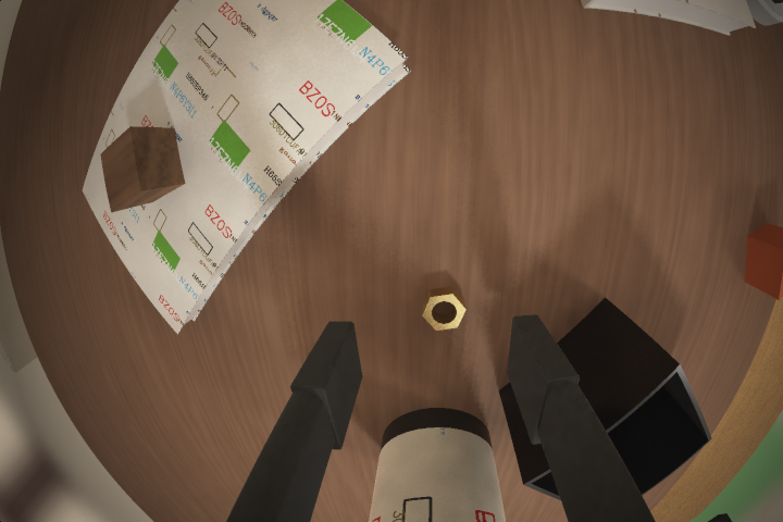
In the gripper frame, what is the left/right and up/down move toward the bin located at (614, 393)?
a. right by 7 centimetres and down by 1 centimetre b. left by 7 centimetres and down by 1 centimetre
a. right by 7 centimetres and down by 1 centimetre
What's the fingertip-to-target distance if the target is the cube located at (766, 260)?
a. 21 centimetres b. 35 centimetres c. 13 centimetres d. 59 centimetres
a. 21 centimetres
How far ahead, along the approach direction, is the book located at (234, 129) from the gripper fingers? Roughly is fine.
1 centimetre
